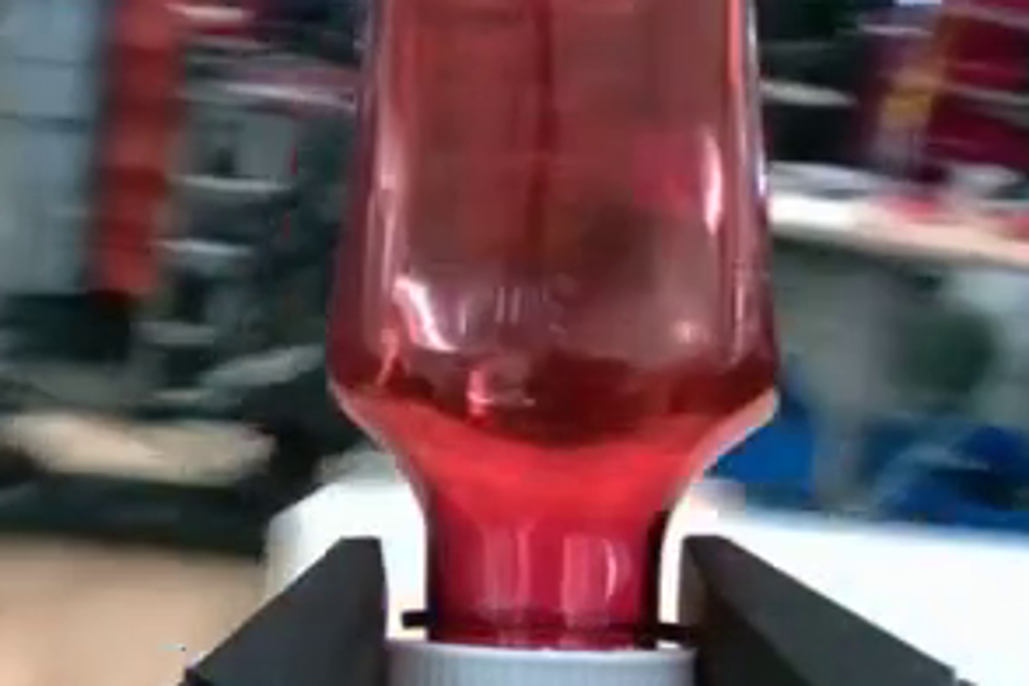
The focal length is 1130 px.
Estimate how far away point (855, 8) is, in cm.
363.8
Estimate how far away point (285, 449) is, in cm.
77.9
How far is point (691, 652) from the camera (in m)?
0.095
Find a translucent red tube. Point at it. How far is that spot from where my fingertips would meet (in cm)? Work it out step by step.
Where the fingertips would meet: pixel (525, 579), depth ≈ 10.9 cm
Translucent red tube: pixel (554, 316), depth ≈ 9.8 cm
Forward = object depth - fingertip depth = 9.8 - 10.9 = -1.1 cm
Right of the fingertips ≈ 0.1 cm
Down from the fingertips ≈ -2.5 cm
Straight-line distance = √(forward² + right² + down²) = √((-1.1)² + 0.1² + (-2.5)²) = 2.7 cm
